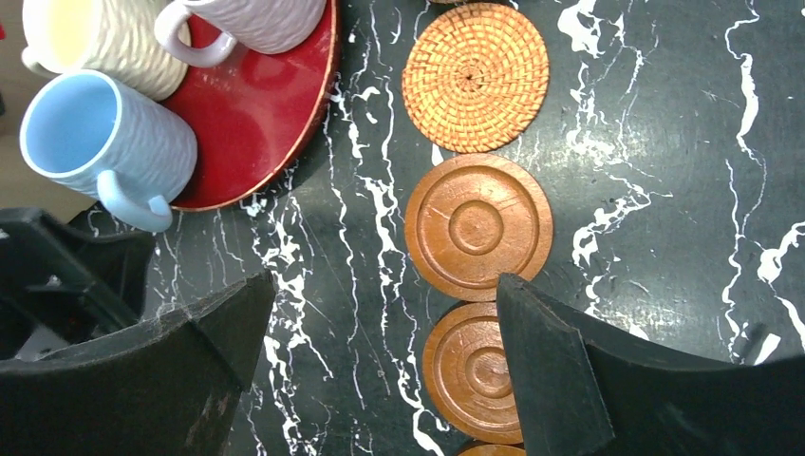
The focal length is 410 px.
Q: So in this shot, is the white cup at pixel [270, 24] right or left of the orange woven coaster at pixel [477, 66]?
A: Left
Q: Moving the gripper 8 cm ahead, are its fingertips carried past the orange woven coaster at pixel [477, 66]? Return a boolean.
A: False
